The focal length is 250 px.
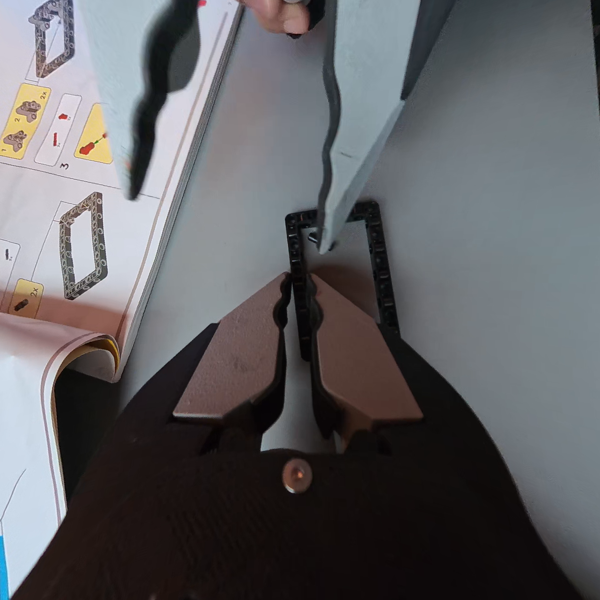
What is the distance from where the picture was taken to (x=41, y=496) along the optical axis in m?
0.123

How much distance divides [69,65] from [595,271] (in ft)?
1.204

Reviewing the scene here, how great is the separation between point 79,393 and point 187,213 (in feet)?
0.432

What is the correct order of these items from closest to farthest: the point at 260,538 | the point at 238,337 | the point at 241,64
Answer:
the point at 260,538, the point at 238,337, the point at 241,64

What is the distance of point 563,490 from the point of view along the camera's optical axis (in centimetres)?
12.9

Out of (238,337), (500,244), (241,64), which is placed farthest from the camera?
(241,64)

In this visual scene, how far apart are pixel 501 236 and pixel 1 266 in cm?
31.7

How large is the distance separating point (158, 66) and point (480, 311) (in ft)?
0.599

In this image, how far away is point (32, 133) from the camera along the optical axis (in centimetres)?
17.9

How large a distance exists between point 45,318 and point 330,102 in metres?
0.207

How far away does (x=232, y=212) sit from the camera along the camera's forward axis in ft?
0.534

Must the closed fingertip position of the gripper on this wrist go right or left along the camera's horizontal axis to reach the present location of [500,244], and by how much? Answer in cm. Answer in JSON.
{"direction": "right", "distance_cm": 11.6}

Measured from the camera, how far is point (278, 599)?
0.037 meters

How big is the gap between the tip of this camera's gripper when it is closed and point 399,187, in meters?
0.082

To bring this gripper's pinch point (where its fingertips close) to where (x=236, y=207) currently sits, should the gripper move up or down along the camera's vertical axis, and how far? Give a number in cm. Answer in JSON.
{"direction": "up", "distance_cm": 4.5}

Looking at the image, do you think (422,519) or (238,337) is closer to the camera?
(422,519)

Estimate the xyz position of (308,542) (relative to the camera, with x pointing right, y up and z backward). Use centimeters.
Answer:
(0.1, -4.0, -4.2)

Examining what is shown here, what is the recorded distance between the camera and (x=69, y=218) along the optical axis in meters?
0.168

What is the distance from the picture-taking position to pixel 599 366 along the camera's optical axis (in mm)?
134

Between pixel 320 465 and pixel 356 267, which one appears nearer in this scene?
pixel 320 465

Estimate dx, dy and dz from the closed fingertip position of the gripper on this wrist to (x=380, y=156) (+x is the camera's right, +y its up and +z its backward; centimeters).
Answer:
(5.1, 7.5, -0.5)

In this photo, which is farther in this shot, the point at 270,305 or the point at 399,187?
the point at 399,187

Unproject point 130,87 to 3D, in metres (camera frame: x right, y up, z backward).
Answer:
(-0.056, 0.070, -0.083)

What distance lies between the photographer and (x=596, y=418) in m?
0.132

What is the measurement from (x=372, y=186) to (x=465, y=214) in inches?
2.26

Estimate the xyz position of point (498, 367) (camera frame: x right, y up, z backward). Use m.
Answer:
(0.109, -0.037, -0.139)

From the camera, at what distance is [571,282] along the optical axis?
0.140m
